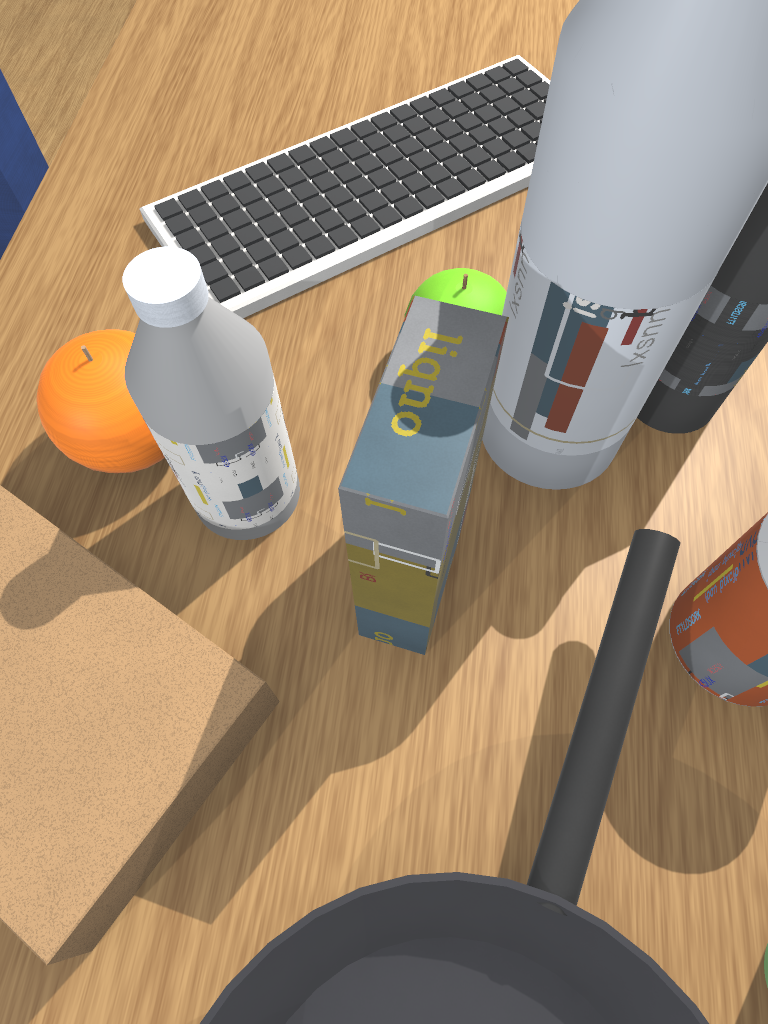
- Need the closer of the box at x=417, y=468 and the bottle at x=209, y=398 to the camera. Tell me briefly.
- The nearer one is the box.
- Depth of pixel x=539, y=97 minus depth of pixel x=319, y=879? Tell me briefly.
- The gap is 242 mm.
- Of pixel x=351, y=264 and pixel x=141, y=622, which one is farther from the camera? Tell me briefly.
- Pixel x=351, y=264, by depth.
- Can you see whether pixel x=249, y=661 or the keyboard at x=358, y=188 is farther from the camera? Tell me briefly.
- That would be the keyboard at x=358, y=188.
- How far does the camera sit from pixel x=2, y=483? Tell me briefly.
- Pixel x=2, y=483 sits about 427 mm away.
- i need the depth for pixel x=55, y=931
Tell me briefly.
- It's 278 mm away.
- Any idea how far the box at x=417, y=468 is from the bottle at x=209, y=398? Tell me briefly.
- I'd say 111 mm.
